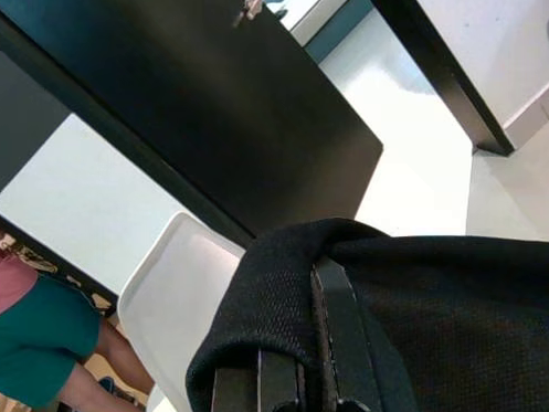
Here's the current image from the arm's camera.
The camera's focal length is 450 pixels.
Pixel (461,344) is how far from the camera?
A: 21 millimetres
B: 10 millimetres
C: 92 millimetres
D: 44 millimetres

C

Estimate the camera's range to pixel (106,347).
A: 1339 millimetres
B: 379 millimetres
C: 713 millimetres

A

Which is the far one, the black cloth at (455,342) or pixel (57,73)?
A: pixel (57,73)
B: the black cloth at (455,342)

A

